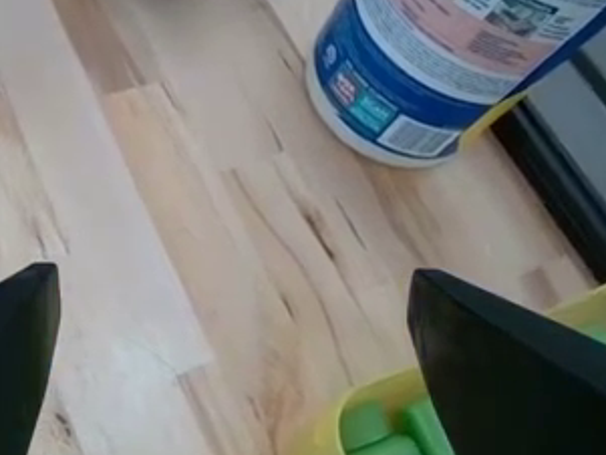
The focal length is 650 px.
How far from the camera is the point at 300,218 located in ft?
1.154

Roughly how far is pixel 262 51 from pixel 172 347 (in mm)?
189

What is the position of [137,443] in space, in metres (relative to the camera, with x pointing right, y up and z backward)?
(-0.069, -0.091, -0.273)

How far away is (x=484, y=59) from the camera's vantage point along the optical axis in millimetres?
305

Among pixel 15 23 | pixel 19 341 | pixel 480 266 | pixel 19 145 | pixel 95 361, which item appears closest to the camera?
pixel 19 341

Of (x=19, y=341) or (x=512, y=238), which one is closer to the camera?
(x=19, y=341)

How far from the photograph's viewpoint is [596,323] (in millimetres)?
354

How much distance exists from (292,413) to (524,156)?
0.718ft

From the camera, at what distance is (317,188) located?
1.193ft

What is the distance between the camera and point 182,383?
0.954ft

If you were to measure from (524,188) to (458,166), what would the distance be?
0.044 metres

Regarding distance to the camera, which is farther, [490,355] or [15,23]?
[15,23]

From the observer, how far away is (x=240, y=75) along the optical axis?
37.6 cm

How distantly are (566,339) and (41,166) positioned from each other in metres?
0.272

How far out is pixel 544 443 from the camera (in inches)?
3.22

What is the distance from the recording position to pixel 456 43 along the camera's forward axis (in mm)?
300

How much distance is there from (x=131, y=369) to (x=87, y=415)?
2.7 centimetres

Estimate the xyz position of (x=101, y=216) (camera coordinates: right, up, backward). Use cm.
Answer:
(-9.7, 0.5, -30.7)

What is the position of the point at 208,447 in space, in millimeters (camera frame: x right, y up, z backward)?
(-41, -94, -284)

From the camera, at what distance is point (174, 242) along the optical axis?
31.7cm

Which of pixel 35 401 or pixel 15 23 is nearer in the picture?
pixel 35 401

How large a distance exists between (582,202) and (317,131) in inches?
6.11

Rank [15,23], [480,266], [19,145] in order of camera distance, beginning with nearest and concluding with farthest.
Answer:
[19,145] < [15,23] < [480,266]
